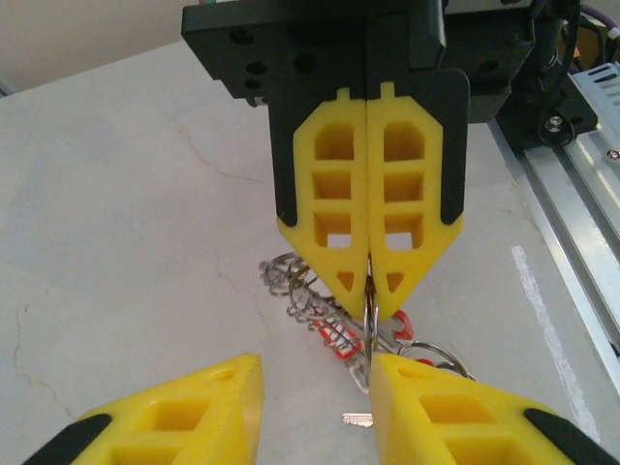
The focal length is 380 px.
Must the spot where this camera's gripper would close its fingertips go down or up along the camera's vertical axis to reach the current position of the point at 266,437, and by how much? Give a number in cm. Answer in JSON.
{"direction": "down", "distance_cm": 10.8}

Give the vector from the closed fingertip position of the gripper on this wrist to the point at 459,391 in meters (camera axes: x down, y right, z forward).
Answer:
(-0.005, 0.027, -0.022)

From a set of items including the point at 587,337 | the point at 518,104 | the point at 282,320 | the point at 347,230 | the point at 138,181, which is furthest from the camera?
the point at 138,181

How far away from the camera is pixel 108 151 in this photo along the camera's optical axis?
0.48 meters

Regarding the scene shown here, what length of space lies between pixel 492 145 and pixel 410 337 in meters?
0.19

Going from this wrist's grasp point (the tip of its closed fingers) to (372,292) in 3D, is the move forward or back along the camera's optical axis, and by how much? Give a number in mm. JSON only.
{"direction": "forward", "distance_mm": 18}

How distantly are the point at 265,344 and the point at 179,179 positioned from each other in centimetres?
22.1

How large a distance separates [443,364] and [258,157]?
10.64 inches

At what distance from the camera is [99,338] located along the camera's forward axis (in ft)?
1.12

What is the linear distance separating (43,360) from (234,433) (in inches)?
14.65

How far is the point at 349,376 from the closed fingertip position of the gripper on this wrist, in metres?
0.19

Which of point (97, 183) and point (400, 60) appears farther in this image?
point (97, 183)

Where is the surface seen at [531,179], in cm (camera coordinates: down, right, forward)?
(-4.3, 18.3, 31.3)

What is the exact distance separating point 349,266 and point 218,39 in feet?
0.24

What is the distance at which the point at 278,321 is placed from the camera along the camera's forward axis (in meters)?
0.31

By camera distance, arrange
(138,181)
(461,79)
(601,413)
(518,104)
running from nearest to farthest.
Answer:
(461,79) < (601,413) < (518,104) < (138,181)

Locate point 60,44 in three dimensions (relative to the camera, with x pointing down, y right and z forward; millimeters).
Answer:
(-317, -422, 636)

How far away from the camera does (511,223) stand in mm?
298

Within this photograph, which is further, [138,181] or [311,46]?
[138,181]

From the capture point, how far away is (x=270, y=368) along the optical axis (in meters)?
0.29

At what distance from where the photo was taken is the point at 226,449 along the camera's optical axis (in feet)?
0.20

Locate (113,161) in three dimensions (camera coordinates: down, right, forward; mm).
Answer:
(-88, -245, 471)

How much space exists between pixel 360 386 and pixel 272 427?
69 millimetres

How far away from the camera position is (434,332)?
0.887ft

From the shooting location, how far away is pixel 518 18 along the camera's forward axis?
115mm

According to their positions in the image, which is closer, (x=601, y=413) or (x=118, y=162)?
(x=601, y=413)

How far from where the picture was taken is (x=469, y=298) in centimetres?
27.6
